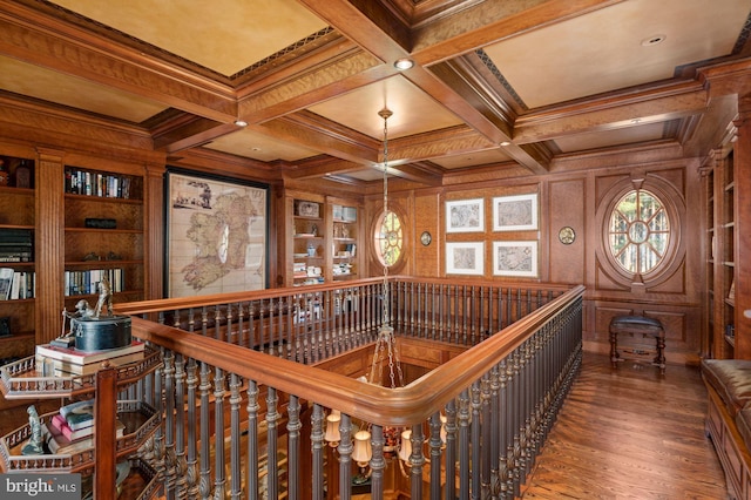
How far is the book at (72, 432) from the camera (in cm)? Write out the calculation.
Opposite edges: (51, 426), (93, 430)
Actual size ≈ 17.7 cm
Size in the image = √((93 - 51)² + (430 - 426)²) = 42 px
Focal length ≈ 370 px
Depth = focal length · actual size / size in the image = 370 · 17.7 / 42 = 155.9 cm
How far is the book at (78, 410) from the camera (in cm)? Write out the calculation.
Opposite edges: (59, 412), (93, 405)
Actual size ≈ 14.9 cm
Size in the image = √((93 - 59)² + (412 - 405)²) = 35 px
Depth = focal length · actual size / size in the image = 370 · 14.9 / 35 = 157.5 cm
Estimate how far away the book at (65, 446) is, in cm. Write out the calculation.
Opposite edges: (42, 429), (93, 444)
Actual size ≈ 21.4 cm
Size in the image = √((93 - 42)² + (444 - 429)²) = 53 px
Depth = focal length · actual size / size in the image = 370 · 21.4 / 53 = 149.4 cm
